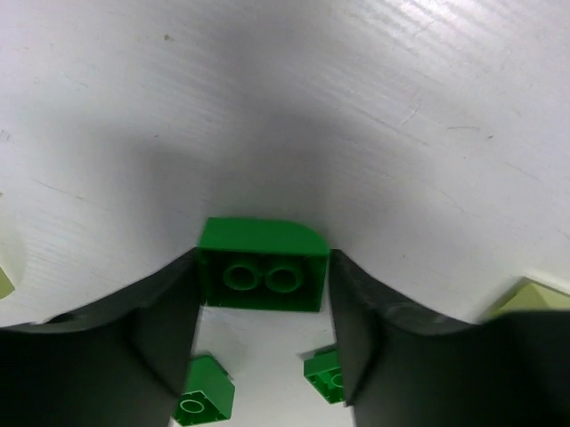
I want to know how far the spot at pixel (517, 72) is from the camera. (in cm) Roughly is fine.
11 centimetres

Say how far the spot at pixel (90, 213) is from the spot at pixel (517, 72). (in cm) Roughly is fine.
17 centimetres

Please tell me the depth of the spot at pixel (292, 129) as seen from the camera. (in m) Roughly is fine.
0.12 metres

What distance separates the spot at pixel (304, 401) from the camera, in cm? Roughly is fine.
22 centimetres

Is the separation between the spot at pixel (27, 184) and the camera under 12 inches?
yes

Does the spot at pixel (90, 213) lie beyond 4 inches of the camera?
yes

